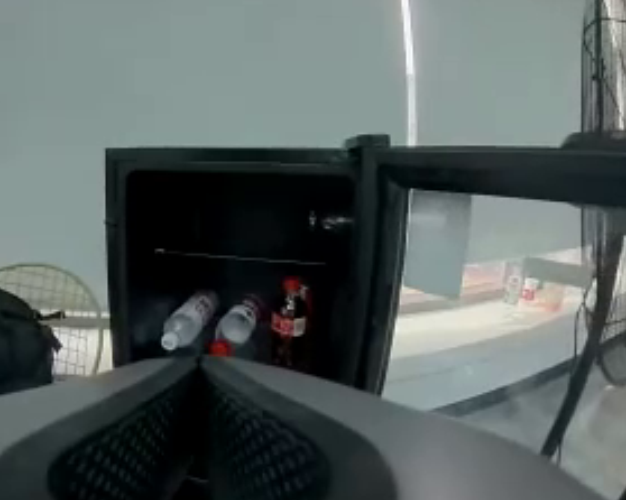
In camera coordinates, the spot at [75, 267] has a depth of 101 cm.
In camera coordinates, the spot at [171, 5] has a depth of 90 cm.
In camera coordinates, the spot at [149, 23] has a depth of 89 cm.
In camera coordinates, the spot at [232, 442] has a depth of 10 cm.
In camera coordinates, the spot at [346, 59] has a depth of 116 cm.
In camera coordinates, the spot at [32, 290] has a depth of 85 cm.
